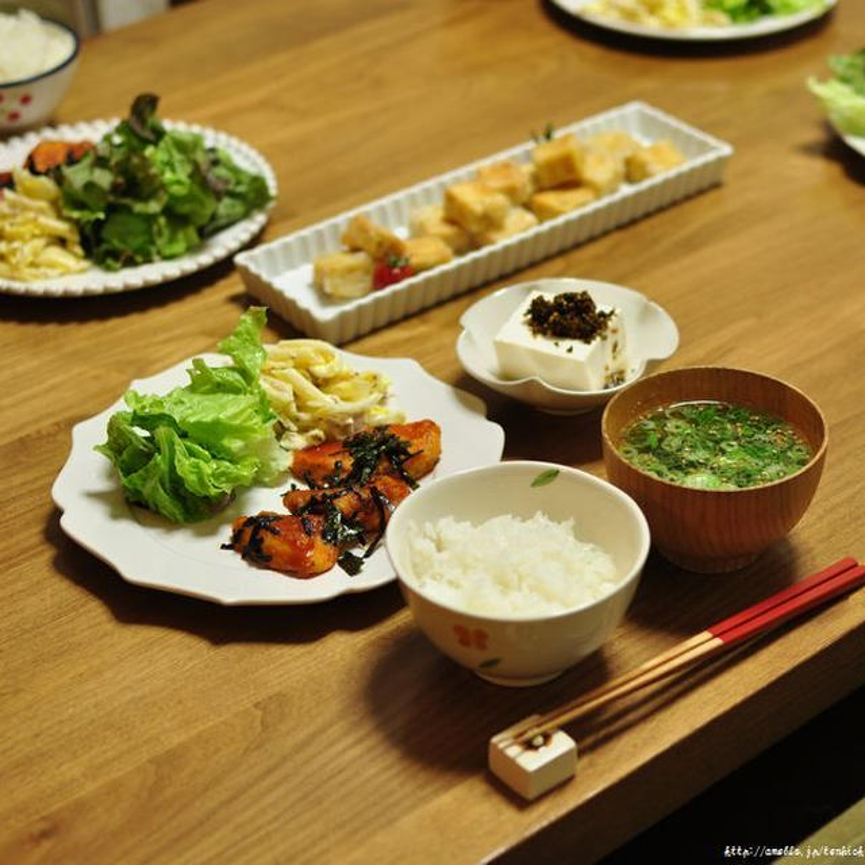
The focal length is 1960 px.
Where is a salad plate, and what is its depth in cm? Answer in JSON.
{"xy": [202, 539], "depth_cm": 98.2}
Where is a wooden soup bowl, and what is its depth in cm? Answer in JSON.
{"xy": [710, 510], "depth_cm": 92.7}
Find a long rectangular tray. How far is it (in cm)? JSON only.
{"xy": [483, 264], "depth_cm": 121.5}
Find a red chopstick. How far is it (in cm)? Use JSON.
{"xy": [703, 645], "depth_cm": 91.0}
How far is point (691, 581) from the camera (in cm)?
97.2
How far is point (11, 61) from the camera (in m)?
1.400
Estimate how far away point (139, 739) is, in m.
0.894
